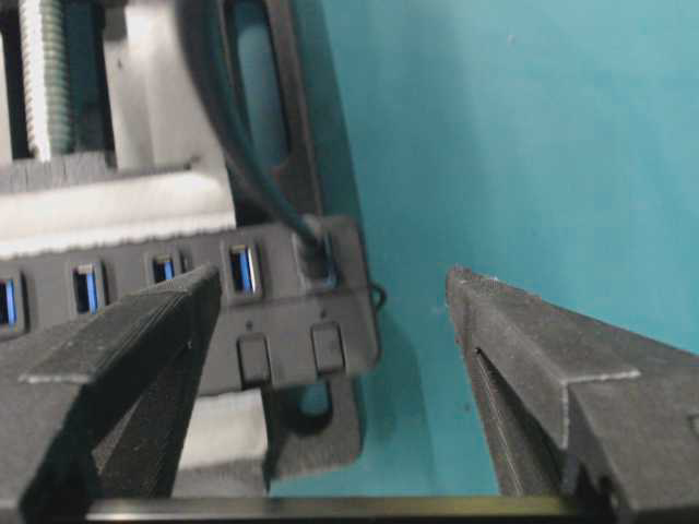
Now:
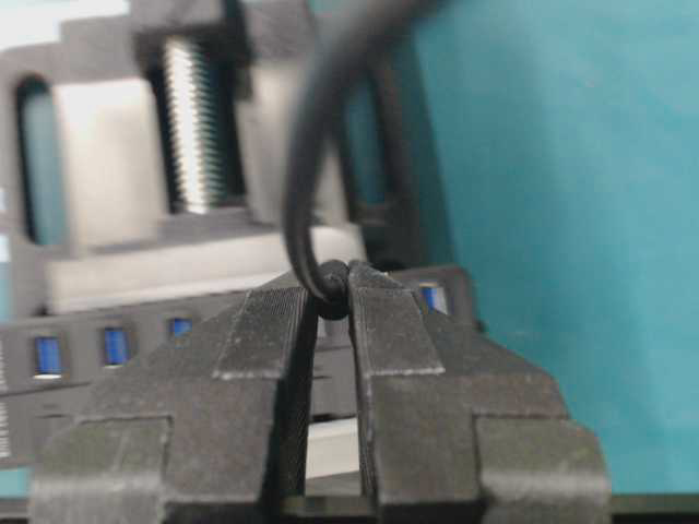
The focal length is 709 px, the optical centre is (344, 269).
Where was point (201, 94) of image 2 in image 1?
[51, 27]
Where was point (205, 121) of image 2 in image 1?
[56, 57]
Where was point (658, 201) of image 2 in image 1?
[586, 161]
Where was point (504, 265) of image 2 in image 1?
[417, 232]
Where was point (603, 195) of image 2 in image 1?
[526, 156]
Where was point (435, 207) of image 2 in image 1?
[340, 169]
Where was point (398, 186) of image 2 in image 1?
[293, 141]
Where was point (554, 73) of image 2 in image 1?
[469, 26]
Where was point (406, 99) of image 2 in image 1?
[307, 53]
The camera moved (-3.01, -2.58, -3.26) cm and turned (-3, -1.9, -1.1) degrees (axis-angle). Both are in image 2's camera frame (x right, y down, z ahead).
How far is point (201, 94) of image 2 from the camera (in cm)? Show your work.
Match in image 1: (51, 27)
Lens distortion: small
Corrected for the turn = (51, 27) rotated by (3, 1.9, 1.1) degrees = (78, -17)
Parallax in x = 78 - 201 = -123 px
Pixels from centre = 78 - 344 = -266 px
Depth = (focal length * move right - pixels from centre * move ahead) / parallax = (709 * (-3.01) - (-266) * (-3.26)) / (-123) = (-2134.09 - 867.16) / (-123) = -3001.25 / (-123) = 24.4 cm
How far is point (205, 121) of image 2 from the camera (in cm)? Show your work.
Match in image 1: (56, 57)
Lens distortion: small
Corrected for the turn = (56, 57) rotated by (3, 1.9, 1.1) degrees = (83, 14)
Parallax in x = 83 - 205 = -122 px
Pixels from centre = 83 - 344 = -261 px
Depth = (focal length * move right - pixels from centre * move ahead) / parallax = (709 * (-3.01) - (-261) * (-3.26)) / (-122) = (-2134.09 - 850.86) / (-122) = -2984.95 / (-122) = 24.5 cm
